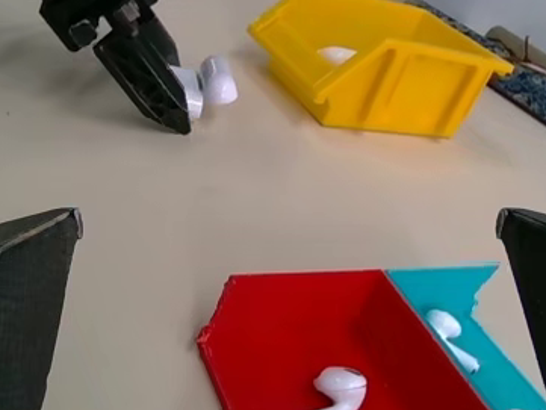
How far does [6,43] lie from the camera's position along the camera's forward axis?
1.266 ft

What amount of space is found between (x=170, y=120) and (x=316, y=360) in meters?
0.18

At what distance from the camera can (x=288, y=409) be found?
0.22m

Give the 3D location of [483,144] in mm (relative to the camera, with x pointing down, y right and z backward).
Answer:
(-57, 195, -559)

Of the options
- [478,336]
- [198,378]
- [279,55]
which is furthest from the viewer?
[279,55]

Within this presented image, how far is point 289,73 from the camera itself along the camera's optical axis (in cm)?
46.0

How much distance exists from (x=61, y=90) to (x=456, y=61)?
0.961ft

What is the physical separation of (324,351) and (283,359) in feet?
0.07

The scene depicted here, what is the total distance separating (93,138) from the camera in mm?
328

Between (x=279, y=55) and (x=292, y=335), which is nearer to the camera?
(x=292, y=335)

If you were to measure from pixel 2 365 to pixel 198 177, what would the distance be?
0.27 meters

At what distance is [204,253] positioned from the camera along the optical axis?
28.2cm

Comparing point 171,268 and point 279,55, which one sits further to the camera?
point 279,55

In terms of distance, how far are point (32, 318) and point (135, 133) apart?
27.8 cm

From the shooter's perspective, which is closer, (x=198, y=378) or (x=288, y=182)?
(x=198, y=378)

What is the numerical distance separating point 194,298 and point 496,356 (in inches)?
5.83

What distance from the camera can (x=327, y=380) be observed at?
23.0cm

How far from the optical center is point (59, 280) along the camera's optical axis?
0.301 feet

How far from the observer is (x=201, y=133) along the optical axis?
0.38 m

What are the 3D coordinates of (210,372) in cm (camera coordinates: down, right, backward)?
(6.2, -2.3, -22.4)

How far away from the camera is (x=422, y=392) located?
235 mm

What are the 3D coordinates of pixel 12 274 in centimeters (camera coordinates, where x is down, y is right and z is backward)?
(0.9, -3.3, -7.5)

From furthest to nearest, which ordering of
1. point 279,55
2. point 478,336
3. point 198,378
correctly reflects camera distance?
point 279,55 → point 478,336 → point 198,378
